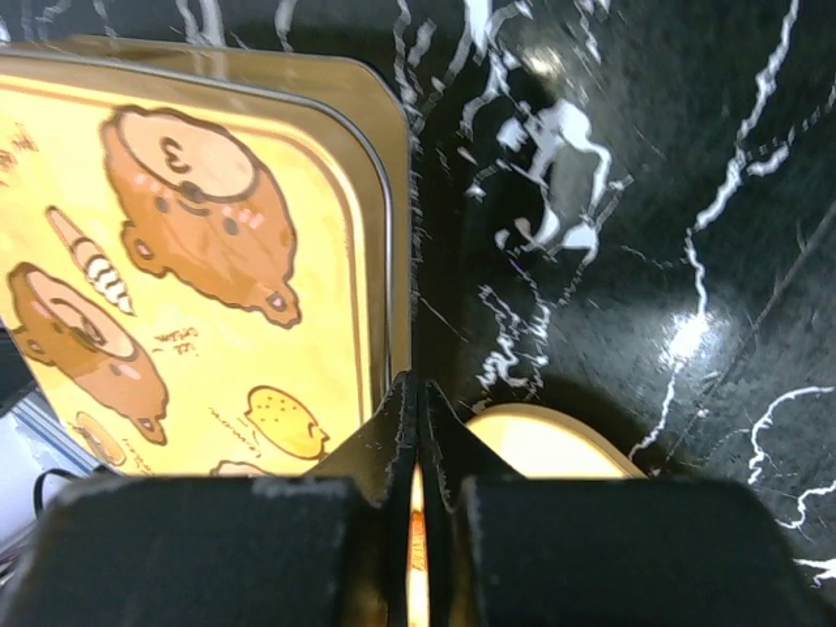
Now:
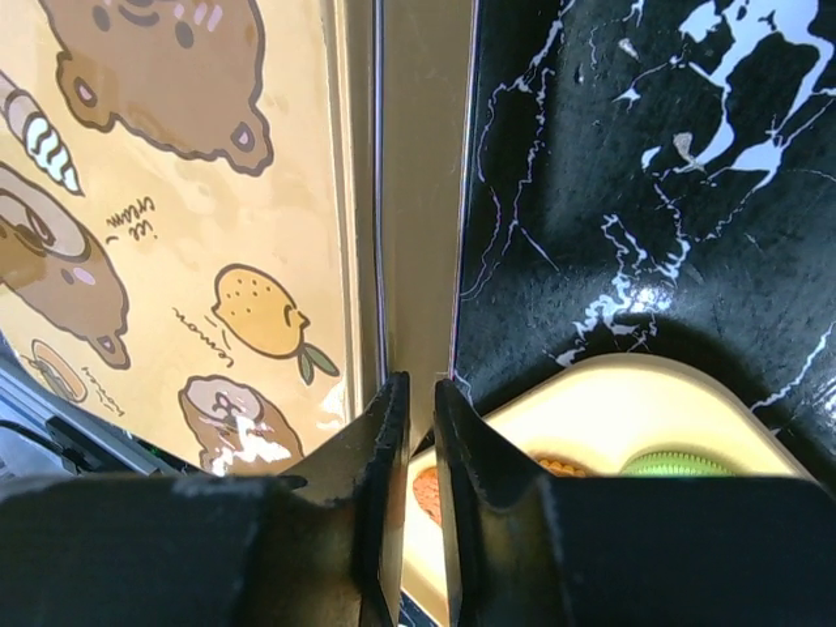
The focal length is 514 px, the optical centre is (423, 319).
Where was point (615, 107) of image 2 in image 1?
[466, 199]
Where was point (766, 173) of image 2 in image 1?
[588, 249]
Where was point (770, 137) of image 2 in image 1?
[583, 220]
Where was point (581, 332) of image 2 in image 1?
[485, 385]
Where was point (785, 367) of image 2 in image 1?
[648, 413]
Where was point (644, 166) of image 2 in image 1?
[499, 245]
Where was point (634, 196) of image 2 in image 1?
[497, 269]
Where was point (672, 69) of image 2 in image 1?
[500, 170]
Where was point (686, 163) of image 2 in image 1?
[528, 242]
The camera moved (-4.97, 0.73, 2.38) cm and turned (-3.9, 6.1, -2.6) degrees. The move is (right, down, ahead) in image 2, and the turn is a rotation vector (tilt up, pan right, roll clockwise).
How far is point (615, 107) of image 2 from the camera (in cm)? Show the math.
Match in image 1: (466, 199)
Lens distortion: small
With the camera's turn undone = (466, 199) rotated by (3.9, -6.1, 2.6) degrees = (418, 163)
Disparity in x = 418 − 615 = -197 px
Pixels from centre = 418 − 423 = -5 px
Depth = (focal length × move right − pixels from centre × move ahead) ÷ disparity = (514 × (-4.97) − (-5) × 2.38) ÷ (-197) = (-2554.58 − (-11.9)) ÷ (-197) = -2542.68 ÷ (-197) = 12.9 cm
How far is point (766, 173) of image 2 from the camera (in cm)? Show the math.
Match in image 1: (588, 249)
Lens distortion: small
With the camera's turn undone = (588, 249) rotated by (3.9, -6.1, 2.6) degrees = (535, 222)
Disparity in x = 535 − 766 = -231 px
Pixels from centre = 535 − 423 = 112 px
Depth = (focal length × move right − pixels from centre × move ahead) ÷ disparity = (514 × (-4.97) − 112 × 2.38) ÷ (-231) = (-2554.58 − 266.56) ÷ (-231) = -2821.14 ÷ (-231) = 12.2 cm
